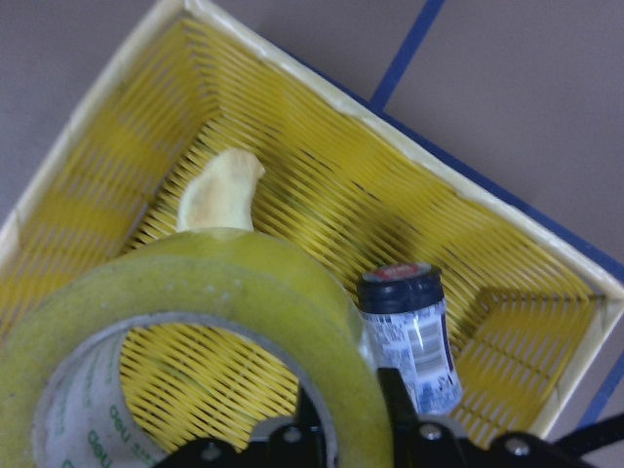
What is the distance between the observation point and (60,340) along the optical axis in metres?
0.113

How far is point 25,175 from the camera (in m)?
0.278

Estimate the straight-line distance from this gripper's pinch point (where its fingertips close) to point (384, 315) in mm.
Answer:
91

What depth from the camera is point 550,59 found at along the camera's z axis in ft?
0.927

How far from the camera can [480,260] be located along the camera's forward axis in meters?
0.273

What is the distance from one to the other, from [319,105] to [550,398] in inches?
7.43

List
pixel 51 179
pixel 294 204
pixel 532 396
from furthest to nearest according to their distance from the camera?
pixel 294 204, pixel 532 396, pixel 51 179

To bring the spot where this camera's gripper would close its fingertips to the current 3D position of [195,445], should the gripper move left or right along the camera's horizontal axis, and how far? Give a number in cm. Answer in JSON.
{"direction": "left", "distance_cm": 3.9}

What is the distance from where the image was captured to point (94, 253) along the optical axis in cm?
26.1

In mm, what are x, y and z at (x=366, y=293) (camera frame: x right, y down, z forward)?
(27, 35, 252)

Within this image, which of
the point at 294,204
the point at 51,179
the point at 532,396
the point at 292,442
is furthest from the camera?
the point at 294,204

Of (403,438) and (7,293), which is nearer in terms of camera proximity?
(403,438)

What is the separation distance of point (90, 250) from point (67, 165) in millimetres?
59

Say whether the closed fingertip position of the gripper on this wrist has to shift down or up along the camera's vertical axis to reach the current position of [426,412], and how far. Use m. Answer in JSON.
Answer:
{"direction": "down", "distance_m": 0.041}

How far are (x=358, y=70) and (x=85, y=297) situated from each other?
0.721ft

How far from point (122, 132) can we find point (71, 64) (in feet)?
0.268

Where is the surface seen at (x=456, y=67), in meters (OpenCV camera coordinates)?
(0.087, -0.102, 0.281)

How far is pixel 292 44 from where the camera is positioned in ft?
0.908

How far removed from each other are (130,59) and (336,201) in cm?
13.6

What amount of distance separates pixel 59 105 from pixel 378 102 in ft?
0.645

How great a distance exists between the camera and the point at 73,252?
0.814ft

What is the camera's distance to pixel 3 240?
213mm

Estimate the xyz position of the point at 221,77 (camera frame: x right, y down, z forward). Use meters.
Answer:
(-0.053, -0.085, 0.248)

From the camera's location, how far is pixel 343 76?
279mm

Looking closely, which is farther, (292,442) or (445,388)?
(445,388)

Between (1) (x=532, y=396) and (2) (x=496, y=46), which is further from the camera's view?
(2) (x=496, y=46)

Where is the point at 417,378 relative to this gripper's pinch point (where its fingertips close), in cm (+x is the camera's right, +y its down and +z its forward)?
(4.4, 2.1, 8.8)
